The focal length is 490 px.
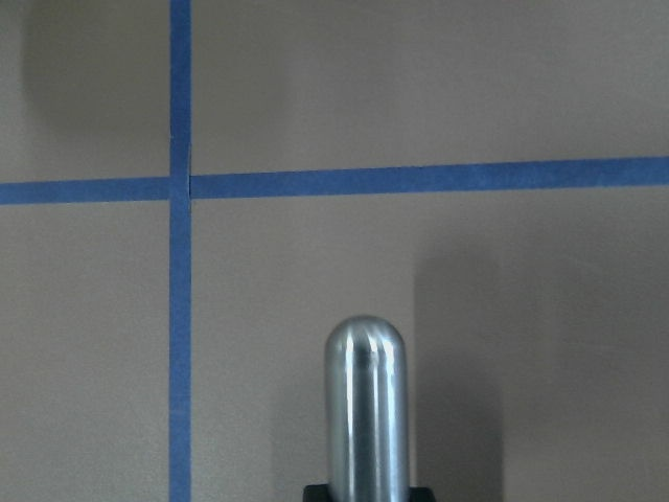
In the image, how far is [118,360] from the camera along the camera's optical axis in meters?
0.208

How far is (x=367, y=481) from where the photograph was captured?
0.131 meters

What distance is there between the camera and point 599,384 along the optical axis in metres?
0.167

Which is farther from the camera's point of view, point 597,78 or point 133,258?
point 133,258

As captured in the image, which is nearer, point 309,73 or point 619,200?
point 619,200

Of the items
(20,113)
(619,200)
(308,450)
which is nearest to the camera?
(619,200)

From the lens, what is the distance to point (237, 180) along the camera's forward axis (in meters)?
0.198

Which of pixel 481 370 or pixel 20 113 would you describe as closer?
pixel 481 370

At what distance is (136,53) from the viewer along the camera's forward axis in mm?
209

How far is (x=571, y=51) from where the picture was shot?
0.560 feet

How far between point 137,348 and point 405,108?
14.7 centimetres

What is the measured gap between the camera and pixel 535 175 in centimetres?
17.3

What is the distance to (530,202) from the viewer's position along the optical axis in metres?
0.173

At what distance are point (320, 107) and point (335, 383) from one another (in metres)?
0.107

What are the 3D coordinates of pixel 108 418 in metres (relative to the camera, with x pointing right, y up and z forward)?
(-0.098, -0.071, 0.209)

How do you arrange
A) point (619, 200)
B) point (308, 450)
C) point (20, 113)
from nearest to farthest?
point (619, 200) < point (308, 450) < point (20, 113)

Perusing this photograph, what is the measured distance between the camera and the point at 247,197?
19.7 cm

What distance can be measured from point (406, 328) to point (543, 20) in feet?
0.399

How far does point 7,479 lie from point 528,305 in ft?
0.783

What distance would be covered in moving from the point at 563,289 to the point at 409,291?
5.4 centimetres

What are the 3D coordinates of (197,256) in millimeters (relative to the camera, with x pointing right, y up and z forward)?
(-57, -1, 201)

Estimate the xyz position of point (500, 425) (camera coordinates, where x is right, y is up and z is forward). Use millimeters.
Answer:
(59, -61, 174)

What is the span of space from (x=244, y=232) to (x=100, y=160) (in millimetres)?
74
